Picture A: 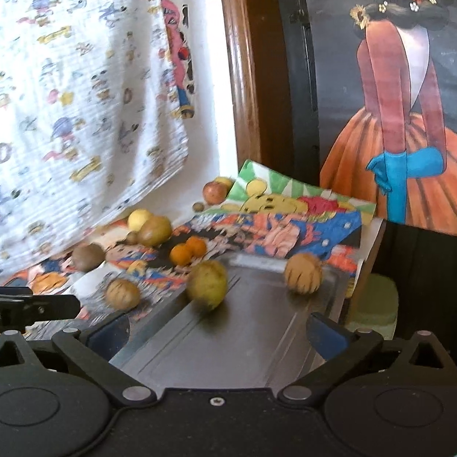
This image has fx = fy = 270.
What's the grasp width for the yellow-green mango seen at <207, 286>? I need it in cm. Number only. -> 5.2
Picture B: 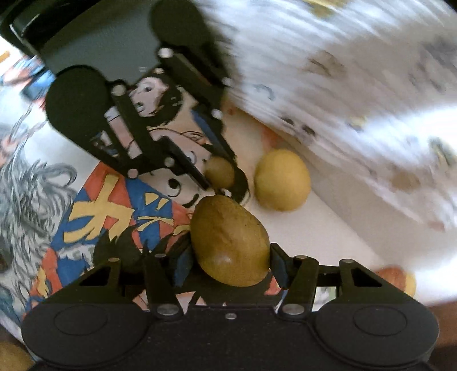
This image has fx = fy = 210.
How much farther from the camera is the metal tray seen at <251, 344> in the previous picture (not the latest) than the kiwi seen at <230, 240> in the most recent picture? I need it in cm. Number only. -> 15.4
